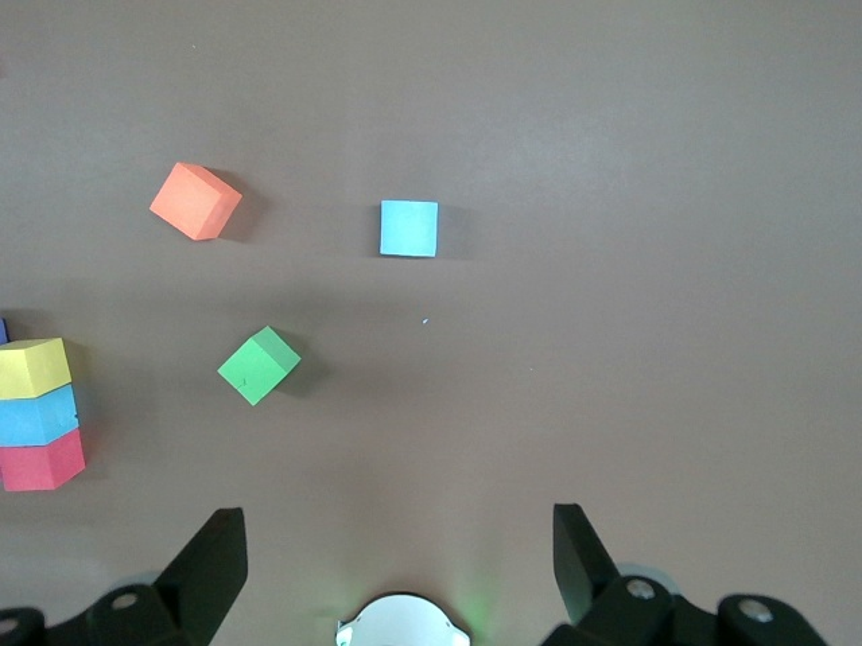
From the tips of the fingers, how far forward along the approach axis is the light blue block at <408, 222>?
420 millimetres in the pointing direction.
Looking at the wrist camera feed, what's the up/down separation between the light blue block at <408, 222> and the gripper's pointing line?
Just 123 millimetres up.
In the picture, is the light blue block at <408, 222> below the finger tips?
No.
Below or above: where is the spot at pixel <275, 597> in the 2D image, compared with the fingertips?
The spot at pixel <275, 597> appears below the fingertips in the 2D image.
